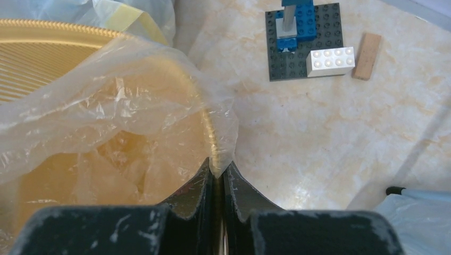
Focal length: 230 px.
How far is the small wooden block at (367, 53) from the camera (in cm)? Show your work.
Physical size ≈ 8.0 cm
Opposite edges: (360, 79), (373, 34)
Apparent size = √((373 - 360)² + (79 - 34)²) = 47 px
Distance from the camera = focal length · physical size / apparent size = 230 · 8.0 / 47 = 39.1 cm
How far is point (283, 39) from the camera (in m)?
0.39
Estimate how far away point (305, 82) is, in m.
0.41
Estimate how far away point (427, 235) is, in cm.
28.9
